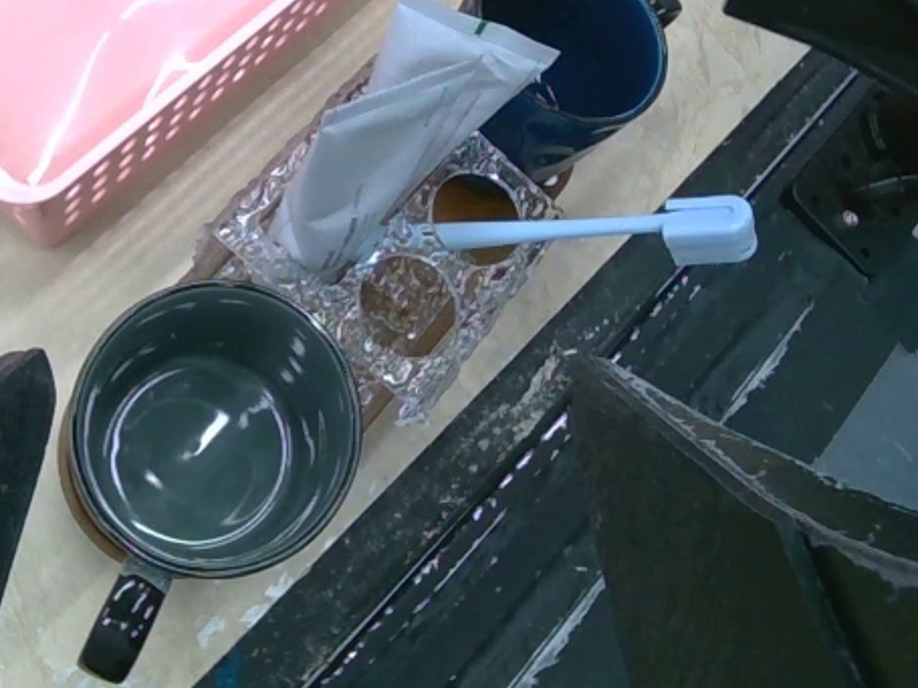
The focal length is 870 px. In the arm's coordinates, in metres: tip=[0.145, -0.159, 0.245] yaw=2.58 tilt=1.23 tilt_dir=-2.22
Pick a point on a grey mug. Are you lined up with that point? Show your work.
Grey mug: pixel (212, 426)
Spot straight below the gripper: (202, 485)
Gap right in the image ≈ 0.002 m
Gap up in the image ≈ 0.023 m
Image right, in the arm's axes = (cos(yaw), sin(yaw)) = (cos(2.58), sin(2.58)) = (-0.846, 0.533)
Image up, in the arm's axes = (-sin(yaw), cos(yaw)) = (-0.533, -0.846)
Move = gap right * image right + gap up * image up = 0.002 * (-0.846, 0.533) + 0.023 * (-0.533, -0.846) = (-0.014, -0.018) m
New position = tip + move = (0.145, -0.159) + (-0.014, -0.018) = (0.131, -0.177) m
Length of the move = sqrt((-0.014)^2 + (-0.018)^2) = 0.023 m
Lined up (within 0.02 m)? 0.023 >= 0.02, so no
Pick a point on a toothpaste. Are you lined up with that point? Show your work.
Toothpaste: pixel (384, 134)
Spot straight below the gripper: (202, 485)
Gap right in the image ≈ 0.033 m
Gap up in the image ≈ 0.083 m
Image right, in the arm's axes = (cos(yaw), sin(yaw)) = (cos(2.58), sin(2.58)) = (-0.846, 0.533)
Image up, in the arm's axes = (-sin(yaw), cos(yaw)) = (-0.533, -0.846)
Move = gap right * image right + gap up * image up = 0.033 * (-0.846, 0.533) + 0.083 * (-0.533, -0.846) = (-0.072, -0.053) m
New position = tip + move = (0.145, -0.159) + (-0.072, -0.053) = (0.073, -0.212) m
Length of the move = sqrt((-0.072)^2 + (-0.053)^2) = 0.089 m
Lined up (within 0.02 m)? 0.089 >= 0.02, so no
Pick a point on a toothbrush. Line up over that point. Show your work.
Toothbrush: pixel (576, 226)
Spot straight below the gripper: (202, 485)
Gap right in the image ≈ 0.116 m
Gap up in the image ≈ 0.082 m
Image right, in the arm's axes = (cos(yaw), sin(yaw)) = (cos(2.58), sin(2.58)) = (-0.846, 0.533)
Image up, in the arm's axes = (-sin(yaw), cos(yaw)) = (-0.533, -0.846)
Move = gap right * image right + gap up * image up = 0.116 * (-0.846, 0.533) + 0.082 * (-0.533, -0.846) = (-0.142, -0.008) m
New position = tip + move = (0.145, -0.159) + (-0.142, -0.008) = (0.003, -0.167) m
Length of the move = sqrt((-0.142)^2 + (-0.008)^2) = 0.142 m
Lined up before moving (within 0.02 m)? 0.142 >= 0.02, so no
